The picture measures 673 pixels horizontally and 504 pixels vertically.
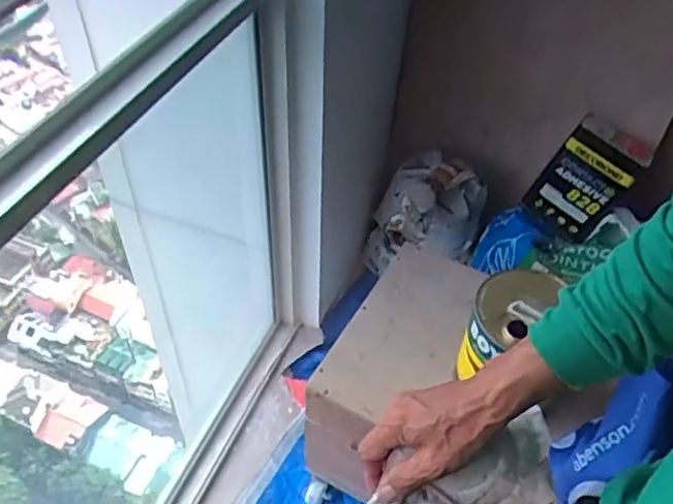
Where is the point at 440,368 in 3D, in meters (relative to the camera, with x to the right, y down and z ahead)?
(0.181, 0.202, 1.114)

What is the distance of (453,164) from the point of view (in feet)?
4.765

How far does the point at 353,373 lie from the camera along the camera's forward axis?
42.13 inches

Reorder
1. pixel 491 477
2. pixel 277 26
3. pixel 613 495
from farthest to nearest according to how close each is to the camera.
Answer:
pixel 277 26 → pixel 491 477 → pixel 613 495

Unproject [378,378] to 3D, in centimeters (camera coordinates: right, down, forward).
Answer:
(7.1, 21.2, 107.7)

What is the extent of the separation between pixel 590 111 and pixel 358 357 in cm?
77.4

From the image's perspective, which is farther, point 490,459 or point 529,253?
point 529,253

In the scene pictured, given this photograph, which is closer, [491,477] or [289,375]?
[491,477]

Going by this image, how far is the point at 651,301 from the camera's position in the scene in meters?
0.461

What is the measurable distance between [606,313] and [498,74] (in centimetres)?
102.1

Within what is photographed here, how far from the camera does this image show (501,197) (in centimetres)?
149.3

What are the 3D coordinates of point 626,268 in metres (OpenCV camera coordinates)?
(0.217, 0.012, 0.481)

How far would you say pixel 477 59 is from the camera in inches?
55.00

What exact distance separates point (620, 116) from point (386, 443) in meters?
1.039

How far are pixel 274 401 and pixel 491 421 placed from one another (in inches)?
39.88

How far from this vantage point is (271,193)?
138.7 centimetres

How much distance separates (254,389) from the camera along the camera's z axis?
1464 millimetres

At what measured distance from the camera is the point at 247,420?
4.702ft

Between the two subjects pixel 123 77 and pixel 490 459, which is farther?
pixel 123 77

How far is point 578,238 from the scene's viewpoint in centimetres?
141.4

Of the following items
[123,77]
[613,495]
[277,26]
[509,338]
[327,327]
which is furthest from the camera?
[327,327]

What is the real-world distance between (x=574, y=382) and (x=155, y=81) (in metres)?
0.554

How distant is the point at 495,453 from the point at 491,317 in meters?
0.376
